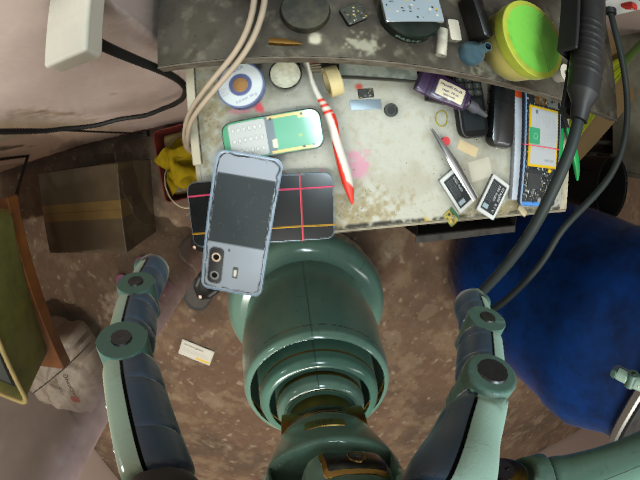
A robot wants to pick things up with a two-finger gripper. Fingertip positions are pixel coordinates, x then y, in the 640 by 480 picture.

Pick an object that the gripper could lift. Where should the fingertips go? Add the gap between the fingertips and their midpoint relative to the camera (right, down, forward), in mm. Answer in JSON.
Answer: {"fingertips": [[315, 89], [346, 79]], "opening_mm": 36, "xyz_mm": [12, -167, 312]}

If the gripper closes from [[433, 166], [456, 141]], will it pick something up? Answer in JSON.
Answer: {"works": true}

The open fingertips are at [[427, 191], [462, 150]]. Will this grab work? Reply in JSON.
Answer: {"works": true}

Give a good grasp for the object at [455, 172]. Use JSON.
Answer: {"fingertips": [[431, 194], [466, 157]]}

